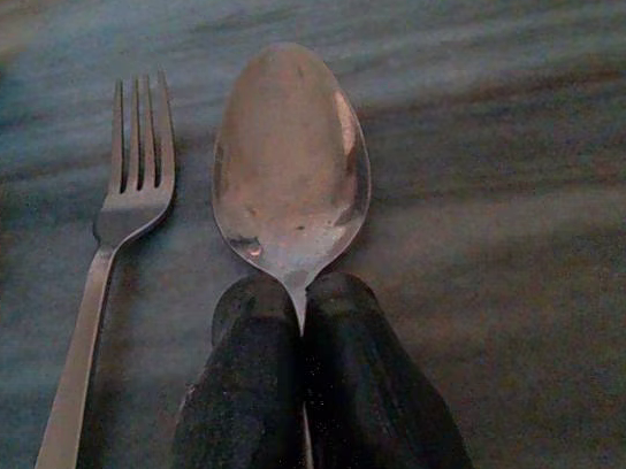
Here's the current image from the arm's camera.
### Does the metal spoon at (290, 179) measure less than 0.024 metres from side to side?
No

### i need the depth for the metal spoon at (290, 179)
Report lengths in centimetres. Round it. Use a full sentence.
The camera sees the metal spoon at (290, 179) at a depth of 12 centimetres.

